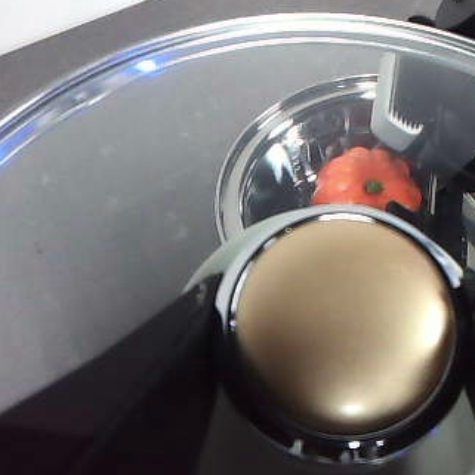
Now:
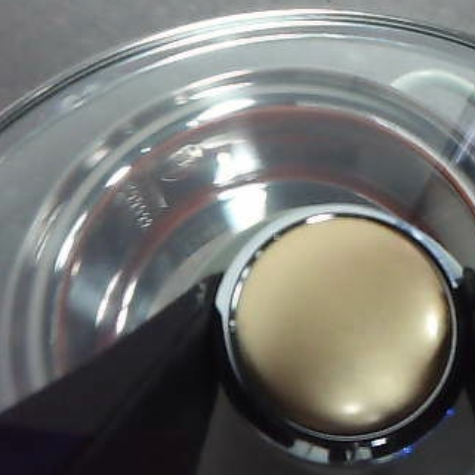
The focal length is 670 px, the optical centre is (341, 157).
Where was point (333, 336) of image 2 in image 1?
moved
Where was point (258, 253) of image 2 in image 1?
moved
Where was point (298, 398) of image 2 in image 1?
moved
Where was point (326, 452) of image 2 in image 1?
moved
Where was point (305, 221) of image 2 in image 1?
moved
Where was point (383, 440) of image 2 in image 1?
moved
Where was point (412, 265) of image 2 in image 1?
moved
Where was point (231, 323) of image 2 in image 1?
moved
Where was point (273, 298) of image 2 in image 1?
moved
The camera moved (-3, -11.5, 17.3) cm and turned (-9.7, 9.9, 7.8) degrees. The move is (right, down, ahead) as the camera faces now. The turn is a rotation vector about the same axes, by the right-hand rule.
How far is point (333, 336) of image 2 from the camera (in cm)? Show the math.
Match in image 1: it moved, so can't triangulate
Depth by eye ≈ 10.4 cm
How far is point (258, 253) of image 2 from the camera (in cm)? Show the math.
Match in image 1: it moved, so can't triangulate
Depth by eye ≈ 11.4 cm
